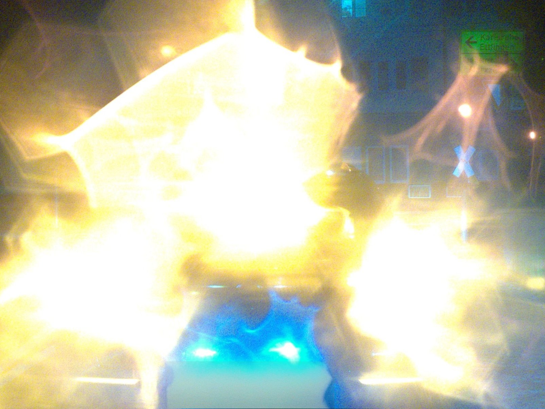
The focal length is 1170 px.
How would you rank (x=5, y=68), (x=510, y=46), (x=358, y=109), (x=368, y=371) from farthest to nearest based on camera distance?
(x=5, y=68) > (x=358, y=109) > (x=510, y=46) > (x=368, y=371)

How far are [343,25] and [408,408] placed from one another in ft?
148

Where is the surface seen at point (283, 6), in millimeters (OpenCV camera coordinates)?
(487, -8381, 49695)

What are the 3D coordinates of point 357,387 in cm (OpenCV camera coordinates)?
(36, 76, 490)

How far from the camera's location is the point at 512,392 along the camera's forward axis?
7.92 metres

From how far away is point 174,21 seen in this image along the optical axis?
165ft

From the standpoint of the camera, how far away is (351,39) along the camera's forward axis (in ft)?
161

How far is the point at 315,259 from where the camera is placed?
4.89 meters

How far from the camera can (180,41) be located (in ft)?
166

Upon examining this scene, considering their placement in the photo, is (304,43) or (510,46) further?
(304,43)

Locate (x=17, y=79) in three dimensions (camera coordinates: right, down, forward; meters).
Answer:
(-14.90, -7.24, 68.18)

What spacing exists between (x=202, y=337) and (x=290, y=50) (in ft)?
149

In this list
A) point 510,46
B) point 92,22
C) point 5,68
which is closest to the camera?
point 510,46

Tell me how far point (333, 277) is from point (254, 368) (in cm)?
50

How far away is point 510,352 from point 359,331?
16.9ft

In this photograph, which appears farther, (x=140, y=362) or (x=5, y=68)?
(x=5, y=68)

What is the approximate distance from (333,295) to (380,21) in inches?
1775

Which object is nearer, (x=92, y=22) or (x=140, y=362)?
(x=140, y=362)

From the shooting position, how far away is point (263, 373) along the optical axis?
4.88 metres

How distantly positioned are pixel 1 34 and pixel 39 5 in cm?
291

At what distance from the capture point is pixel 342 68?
49144 mm

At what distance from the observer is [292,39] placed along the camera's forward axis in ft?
163

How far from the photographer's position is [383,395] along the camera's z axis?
489 centimetres
